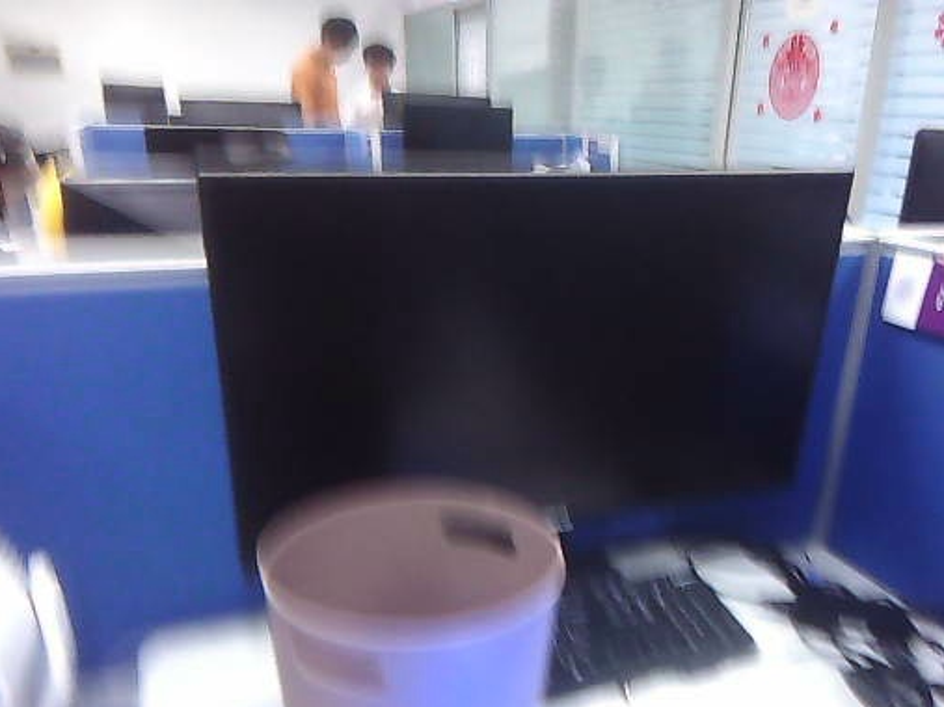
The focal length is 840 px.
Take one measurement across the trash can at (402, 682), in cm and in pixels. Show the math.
Real span ≈ 17.2 cm
Endpoints: (284, 702), (548, 659)
Span in the image = √((548 - 284)² + (702 - 659)²) = 267 px
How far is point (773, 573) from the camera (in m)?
1.072
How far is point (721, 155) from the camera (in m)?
3.782
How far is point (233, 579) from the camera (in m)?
0.906
